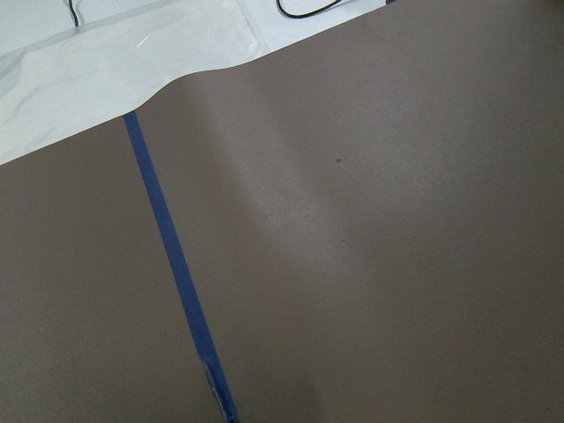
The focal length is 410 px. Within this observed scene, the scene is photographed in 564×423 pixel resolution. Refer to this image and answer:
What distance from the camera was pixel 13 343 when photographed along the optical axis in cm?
24.5

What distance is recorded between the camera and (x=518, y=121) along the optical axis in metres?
0.271

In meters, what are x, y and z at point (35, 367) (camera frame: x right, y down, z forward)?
(-0.143, 0.089, 0.236)

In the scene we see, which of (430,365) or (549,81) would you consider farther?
(549,81)

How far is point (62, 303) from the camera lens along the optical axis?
0.830ft

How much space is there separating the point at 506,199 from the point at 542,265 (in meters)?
0.044

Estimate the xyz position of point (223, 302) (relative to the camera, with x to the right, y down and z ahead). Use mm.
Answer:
(-35, 52, 240)

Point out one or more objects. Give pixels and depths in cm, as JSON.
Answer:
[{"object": "plastic sheet", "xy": [115, 53], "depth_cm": 50.6}]

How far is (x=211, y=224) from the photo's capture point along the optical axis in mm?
264

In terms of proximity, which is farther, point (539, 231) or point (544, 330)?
point (539, 231)

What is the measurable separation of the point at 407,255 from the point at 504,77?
154 millimetres

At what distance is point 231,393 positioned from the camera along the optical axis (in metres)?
0.217

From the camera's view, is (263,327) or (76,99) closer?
(263,327)

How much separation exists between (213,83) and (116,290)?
0.170 metres

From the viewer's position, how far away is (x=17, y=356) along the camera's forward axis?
0.241 metres

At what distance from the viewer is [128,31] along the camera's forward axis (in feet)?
1.716

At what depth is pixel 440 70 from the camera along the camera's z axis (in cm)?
29.9

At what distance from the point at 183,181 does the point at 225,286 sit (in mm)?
84
